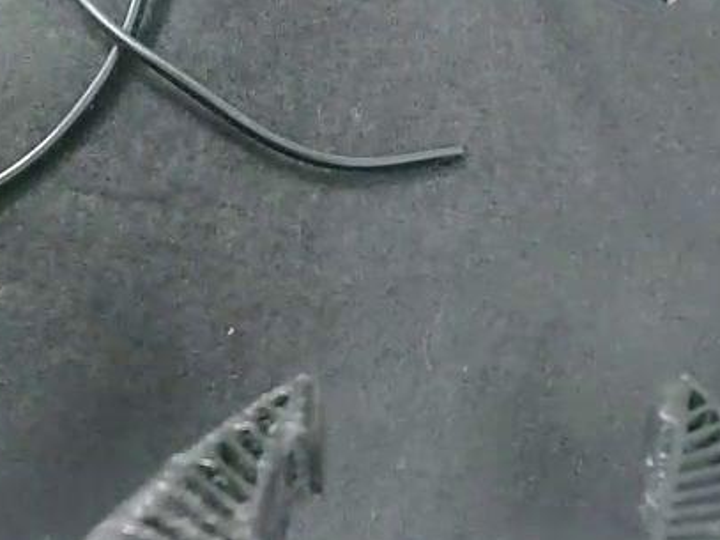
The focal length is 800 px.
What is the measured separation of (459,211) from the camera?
0.692ft

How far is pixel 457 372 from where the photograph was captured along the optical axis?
0.201 metres

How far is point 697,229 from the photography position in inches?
8.40

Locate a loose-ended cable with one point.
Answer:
(363, 162)

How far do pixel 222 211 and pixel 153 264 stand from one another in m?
0.022

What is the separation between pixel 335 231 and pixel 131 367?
0.199ft

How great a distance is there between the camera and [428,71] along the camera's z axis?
22.0cm

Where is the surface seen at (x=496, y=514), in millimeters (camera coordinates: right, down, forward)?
(33, 59, 193)

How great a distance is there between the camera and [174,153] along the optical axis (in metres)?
0.211

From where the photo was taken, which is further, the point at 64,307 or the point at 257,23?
the point at 257,23

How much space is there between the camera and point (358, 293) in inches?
8.04

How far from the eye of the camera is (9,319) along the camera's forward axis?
0.650 ft

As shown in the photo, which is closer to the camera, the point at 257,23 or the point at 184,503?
the point at 184,503

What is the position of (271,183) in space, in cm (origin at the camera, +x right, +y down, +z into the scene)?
(-2.3, -2.2, 21.0)

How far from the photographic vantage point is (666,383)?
0.664 feet

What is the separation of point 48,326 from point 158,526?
0.385 feet

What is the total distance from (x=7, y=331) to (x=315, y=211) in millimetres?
80

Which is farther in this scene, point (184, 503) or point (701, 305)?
point (701, 305)
